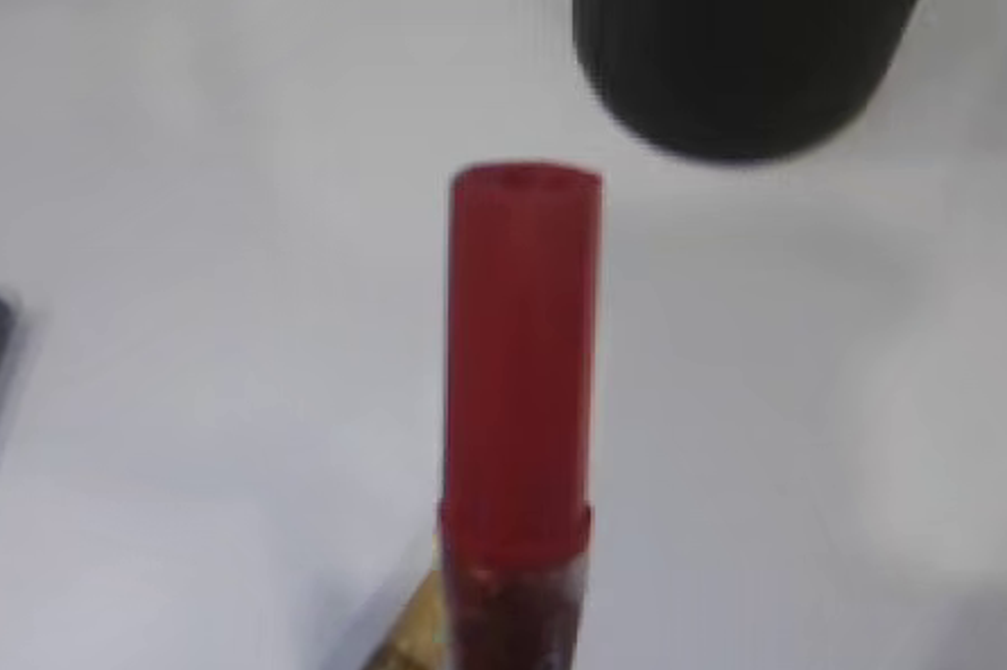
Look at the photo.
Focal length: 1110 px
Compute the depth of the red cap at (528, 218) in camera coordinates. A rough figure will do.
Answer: Around 3 in.
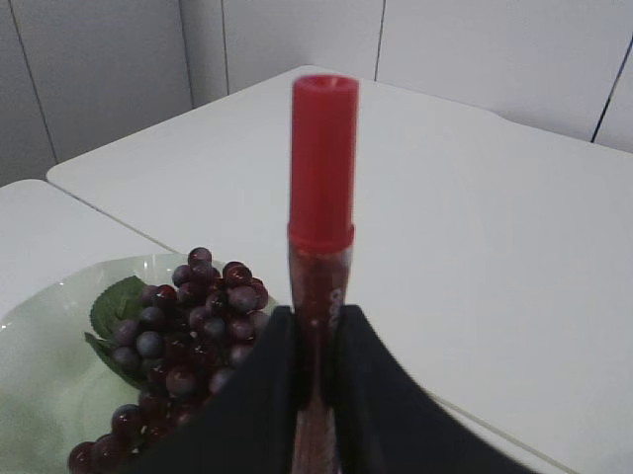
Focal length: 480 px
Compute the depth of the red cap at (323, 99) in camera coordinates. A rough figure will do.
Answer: Around 3 in.
